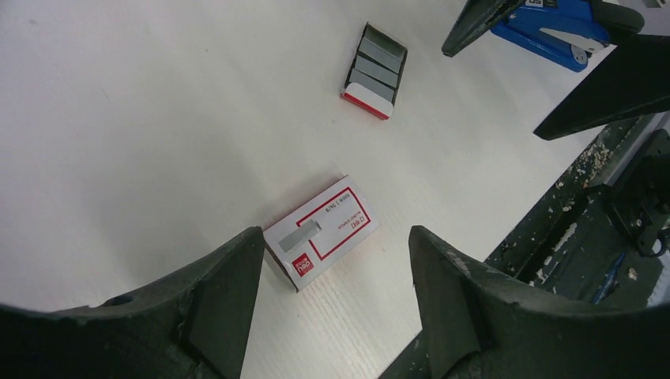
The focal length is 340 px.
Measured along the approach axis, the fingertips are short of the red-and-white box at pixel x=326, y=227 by 0.03 m.
